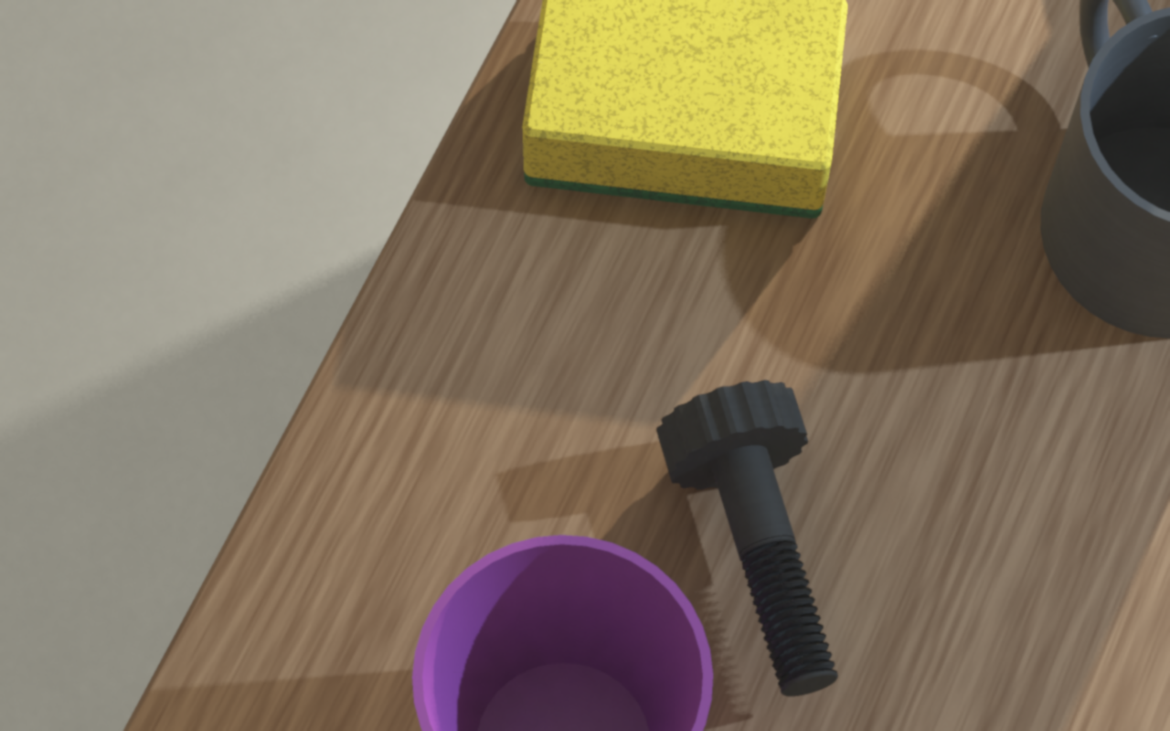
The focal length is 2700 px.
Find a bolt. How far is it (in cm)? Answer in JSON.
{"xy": [741, 469], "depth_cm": 88.3}
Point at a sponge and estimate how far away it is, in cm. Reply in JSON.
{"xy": [686, 100], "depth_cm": 93.2}
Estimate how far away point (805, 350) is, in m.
0.937
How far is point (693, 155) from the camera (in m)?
0.926
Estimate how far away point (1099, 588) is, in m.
0.902
